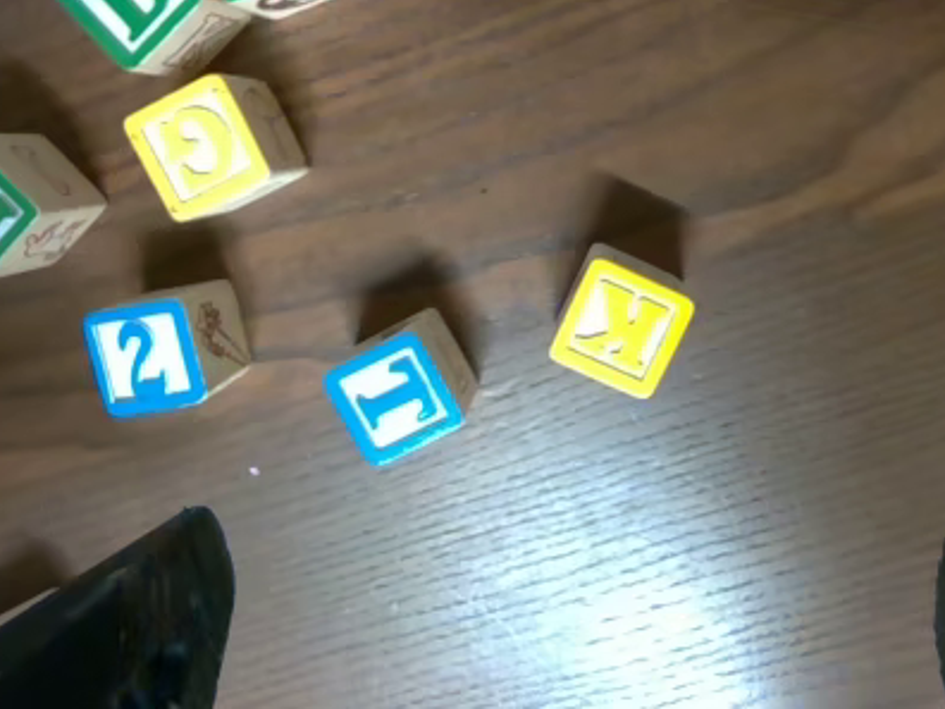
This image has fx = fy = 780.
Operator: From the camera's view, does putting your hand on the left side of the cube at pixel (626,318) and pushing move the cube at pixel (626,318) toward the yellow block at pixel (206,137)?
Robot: No.
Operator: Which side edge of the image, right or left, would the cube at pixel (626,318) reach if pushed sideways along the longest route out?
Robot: Left.
